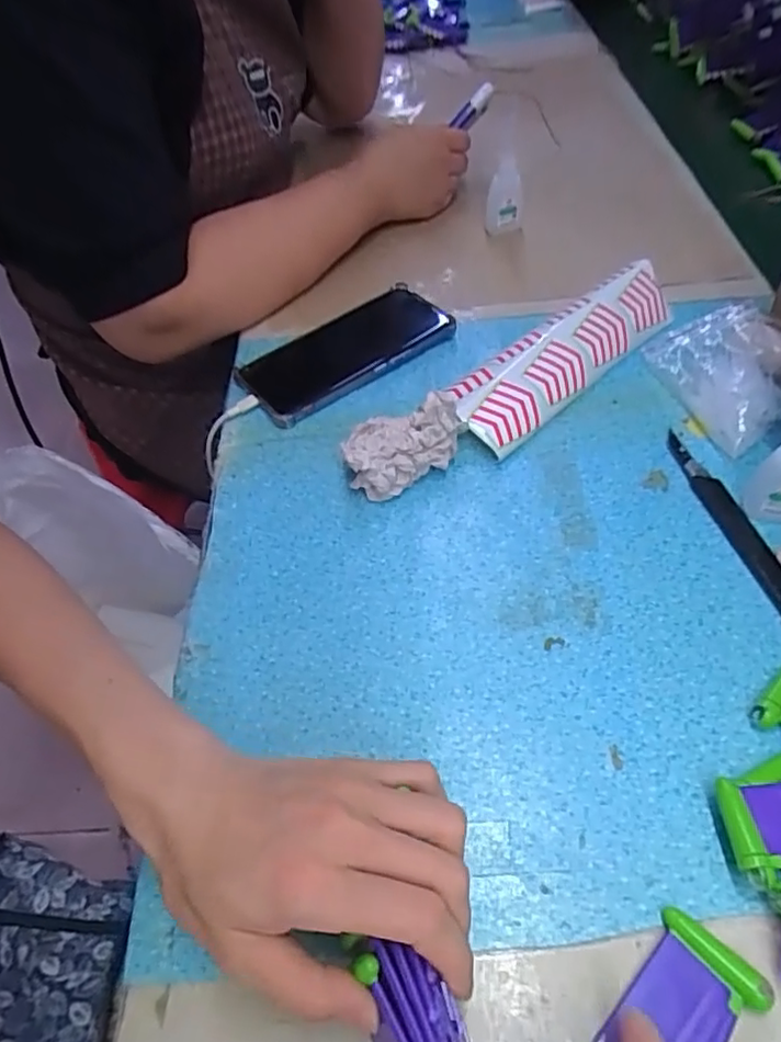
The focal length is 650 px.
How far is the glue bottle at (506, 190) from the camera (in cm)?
60.2
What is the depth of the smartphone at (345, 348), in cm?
52.0
